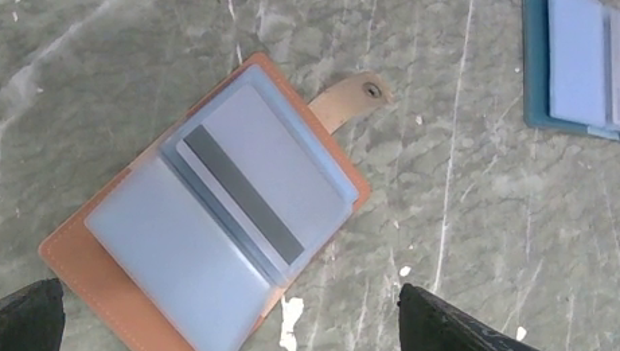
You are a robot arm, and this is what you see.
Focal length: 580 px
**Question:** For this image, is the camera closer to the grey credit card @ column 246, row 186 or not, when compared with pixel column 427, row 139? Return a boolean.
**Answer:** true

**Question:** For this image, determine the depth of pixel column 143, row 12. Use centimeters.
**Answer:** ~29.4 cm

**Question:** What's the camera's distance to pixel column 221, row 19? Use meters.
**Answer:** ~0.316 m

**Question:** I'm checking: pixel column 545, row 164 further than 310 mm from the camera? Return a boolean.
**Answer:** true

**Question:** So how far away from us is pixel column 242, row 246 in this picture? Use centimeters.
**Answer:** ~29.3 cm

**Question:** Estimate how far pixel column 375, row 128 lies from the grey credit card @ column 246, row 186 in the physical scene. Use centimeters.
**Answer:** ~10.1 cm

